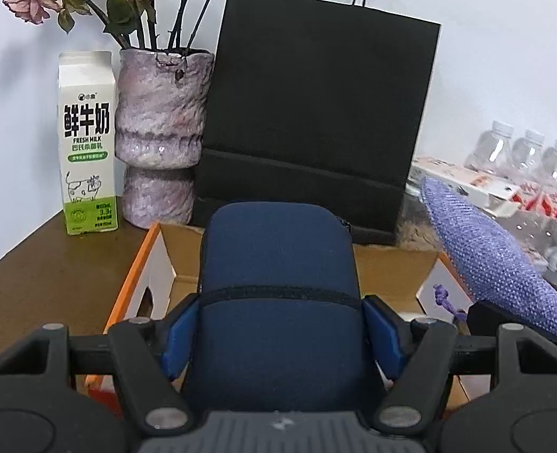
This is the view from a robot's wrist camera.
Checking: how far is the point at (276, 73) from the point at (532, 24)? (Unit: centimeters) around 40.5 centimetres
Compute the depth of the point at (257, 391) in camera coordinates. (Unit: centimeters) around 11.4 centimetres
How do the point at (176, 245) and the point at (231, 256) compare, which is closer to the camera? the point at (231, 256)
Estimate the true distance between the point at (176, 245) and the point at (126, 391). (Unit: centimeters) around 35.9 centimetres
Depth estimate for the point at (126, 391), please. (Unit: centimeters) around 6.9 centimetres
